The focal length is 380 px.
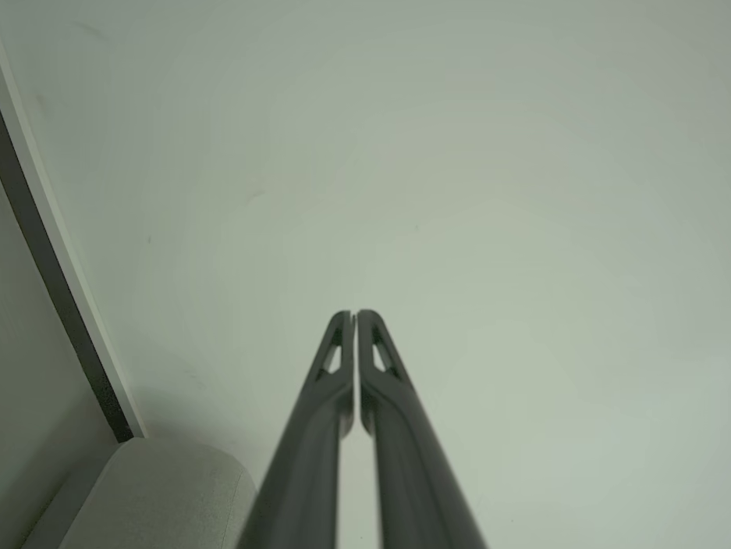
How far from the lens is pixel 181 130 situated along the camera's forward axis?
47.2 centimetres

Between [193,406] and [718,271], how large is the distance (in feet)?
2.929

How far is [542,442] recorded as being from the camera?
727mm

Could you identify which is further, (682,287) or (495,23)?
(682,287)

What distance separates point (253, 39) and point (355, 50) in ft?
0.385

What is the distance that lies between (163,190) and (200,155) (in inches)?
2.91

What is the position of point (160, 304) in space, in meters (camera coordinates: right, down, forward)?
(-0.325, 0.047, 0.583)

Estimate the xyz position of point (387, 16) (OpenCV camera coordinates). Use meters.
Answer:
(0.024, -0.287, 0.431)

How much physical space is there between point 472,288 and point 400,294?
10.8 centimetres

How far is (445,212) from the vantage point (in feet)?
1.751

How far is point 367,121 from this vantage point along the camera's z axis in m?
0.479

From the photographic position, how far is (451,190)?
52.0cm

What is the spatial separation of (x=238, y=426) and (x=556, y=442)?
2.010 feet

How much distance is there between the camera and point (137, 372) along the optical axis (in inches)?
25.49

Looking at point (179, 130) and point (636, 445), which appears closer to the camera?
point (179, 130)

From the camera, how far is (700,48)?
1.480ft

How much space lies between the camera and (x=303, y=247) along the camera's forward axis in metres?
0.549

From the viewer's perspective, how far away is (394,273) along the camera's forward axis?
57.3cm

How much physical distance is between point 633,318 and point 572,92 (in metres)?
0.362

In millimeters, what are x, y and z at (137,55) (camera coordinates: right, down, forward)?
(-267, -257, 434)
